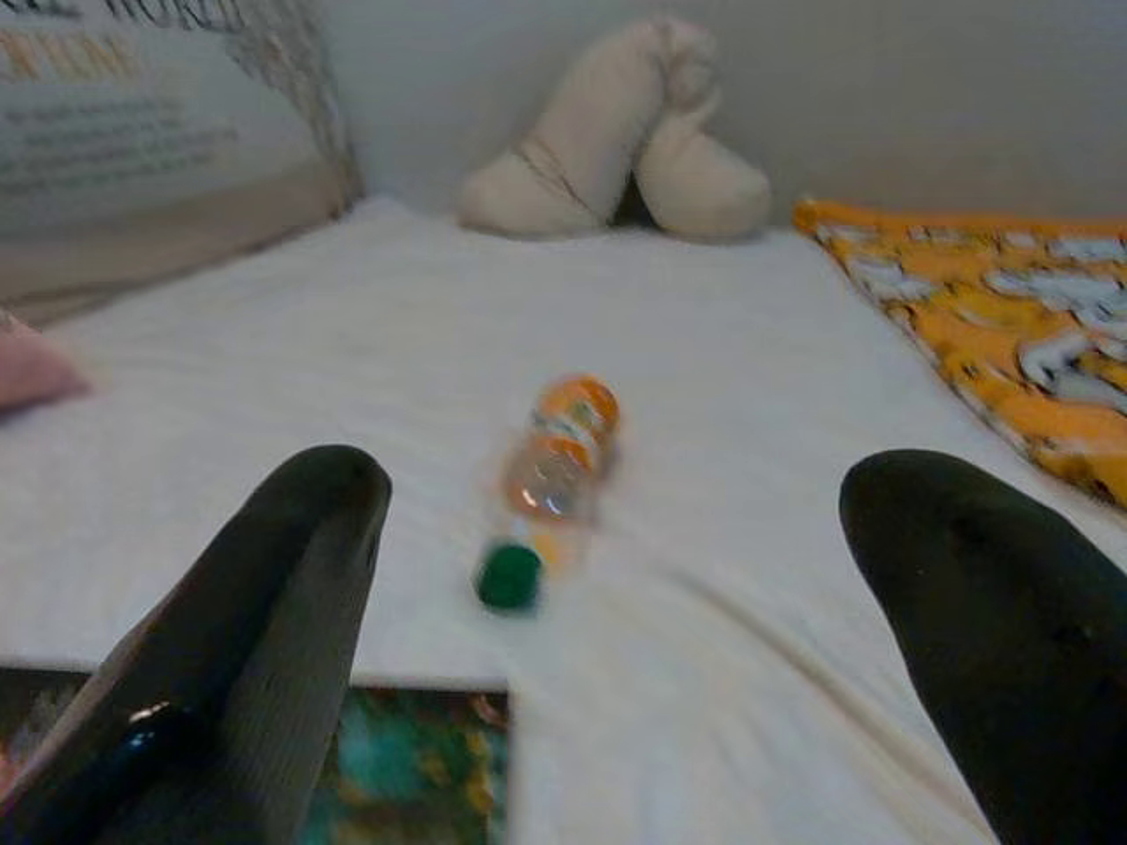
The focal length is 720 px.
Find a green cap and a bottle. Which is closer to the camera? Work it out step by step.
Green cap: pixel (506, 585), depth ~ 33.7 cm
Bottle: pixel (541, 506), depth ~ 39.5 cm
Comparison: 33.7 < 39.5
Closer: green cap
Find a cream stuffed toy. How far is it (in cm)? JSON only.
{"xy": [627, 110], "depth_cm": 105.0}
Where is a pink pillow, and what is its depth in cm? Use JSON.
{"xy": [37, 374], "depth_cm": 51.5}
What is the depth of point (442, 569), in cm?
36.2
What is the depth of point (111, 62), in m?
0.766
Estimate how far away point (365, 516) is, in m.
0.096
